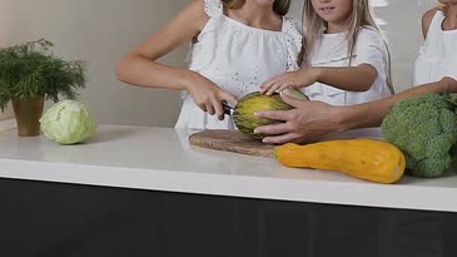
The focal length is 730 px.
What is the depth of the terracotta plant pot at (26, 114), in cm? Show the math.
Opposite edges: (28, 97), (28, 137)
Physical size ~ 9.7 cm
Size in the image = 137 - 97 = 40 px
Depth = focal length * physical size / size in the image = 730 * 9.7 / 40 = 177.0 cm
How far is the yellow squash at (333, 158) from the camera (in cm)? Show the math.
Opposite edges: (277, 146), (405, 169)
Physical size ~ 22.2 cm
Size in the image = sqrt((405 - 277)**2 + (169 - 146)**2) = 130 px
Depth = focal length * physical size / size in the image = 730 * 22.2 / 130 = 124.7 cm
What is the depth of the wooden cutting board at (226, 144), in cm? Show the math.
Opposite edges: (190, 134), (274, 147)
Physical size ~ 18.2 cm
Size in the image = sqrt((274 - 190)**2 + (147 - 134)**2) = 85 px
Depth = focal length * physical size / size in the image = 730 * 18.2 / 85 = 156.3 cm
